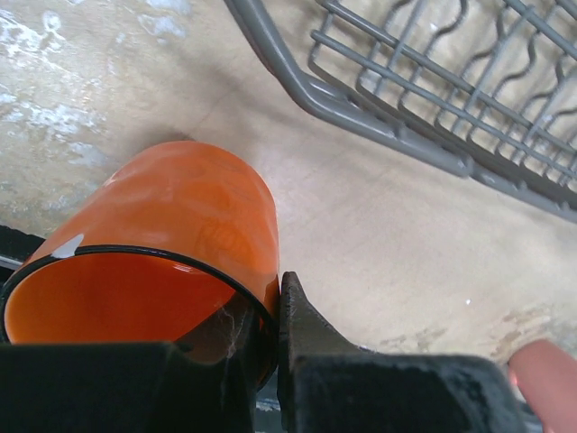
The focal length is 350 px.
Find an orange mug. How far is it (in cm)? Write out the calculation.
Pixel: (175, 236)
Endpoints: (51, 235), (278, 266)
Span in the image = √((278 - 51)² + (266 - 235)²) = 229 px
Real span ≈ 6.9 cm
Depth = focal length × real span / span in the image = 350 × 6.9 / 229 = 10.5 cm
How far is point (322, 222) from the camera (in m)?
0.24
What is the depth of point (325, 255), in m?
0.26
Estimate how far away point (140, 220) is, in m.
0.10
